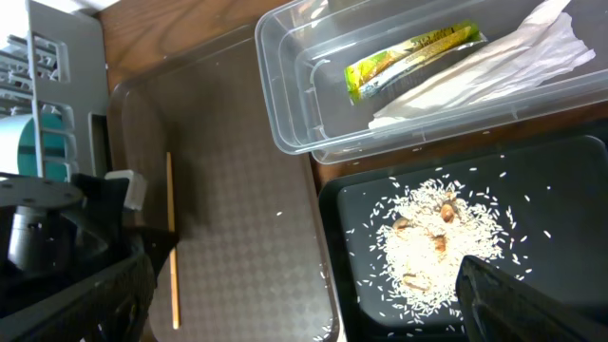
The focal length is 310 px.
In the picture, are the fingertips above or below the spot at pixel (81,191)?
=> Below
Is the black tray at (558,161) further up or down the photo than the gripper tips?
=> Up
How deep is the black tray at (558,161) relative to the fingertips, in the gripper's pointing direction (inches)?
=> About 7.3 inches
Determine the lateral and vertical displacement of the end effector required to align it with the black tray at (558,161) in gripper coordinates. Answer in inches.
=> Right by 9.2 inches; down by 1.5 inches
